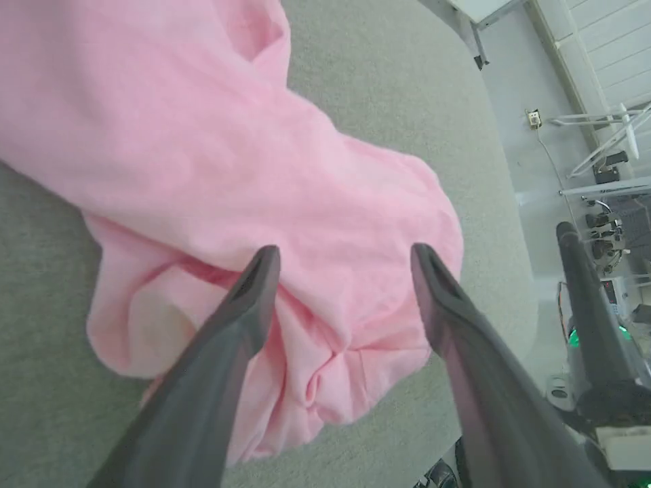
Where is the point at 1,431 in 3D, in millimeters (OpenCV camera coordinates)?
(-98, 57, 99)

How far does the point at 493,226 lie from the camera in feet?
1.341

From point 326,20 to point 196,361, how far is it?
0.278m

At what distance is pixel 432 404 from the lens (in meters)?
0.264

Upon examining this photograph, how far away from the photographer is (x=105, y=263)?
4.91 inches

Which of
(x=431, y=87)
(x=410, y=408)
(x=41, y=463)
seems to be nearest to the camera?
(x=41, y=463)

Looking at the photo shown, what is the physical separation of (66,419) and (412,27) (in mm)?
449

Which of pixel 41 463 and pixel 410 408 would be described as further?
pixel 410 408

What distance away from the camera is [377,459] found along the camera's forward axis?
0.219m

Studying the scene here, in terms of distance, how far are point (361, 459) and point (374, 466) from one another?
0.014 meters

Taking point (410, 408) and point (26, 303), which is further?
point (410, 408)

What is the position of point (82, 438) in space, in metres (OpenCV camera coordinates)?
(-0.081, 0.065, 0.112)

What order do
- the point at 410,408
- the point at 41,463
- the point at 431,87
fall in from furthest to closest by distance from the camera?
1. the point at 431,87
2. the point at 410,408
3. the point at 41,463

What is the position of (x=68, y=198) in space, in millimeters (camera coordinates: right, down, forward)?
(-93, -17, 121)

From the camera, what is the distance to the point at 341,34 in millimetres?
267

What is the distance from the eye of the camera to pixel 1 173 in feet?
0.360

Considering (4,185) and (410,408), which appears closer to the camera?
(4,185)

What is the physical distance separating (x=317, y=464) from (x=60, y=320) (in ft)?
0.501

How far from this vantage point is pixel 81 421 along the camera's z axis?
113 mm

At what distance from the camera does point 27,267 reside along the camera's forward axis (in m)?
0.111

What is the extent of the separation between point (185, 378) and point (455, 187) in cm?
35.0

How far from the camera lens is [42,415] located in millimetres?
106

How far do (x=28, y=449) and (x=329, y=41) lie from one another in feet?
0.940
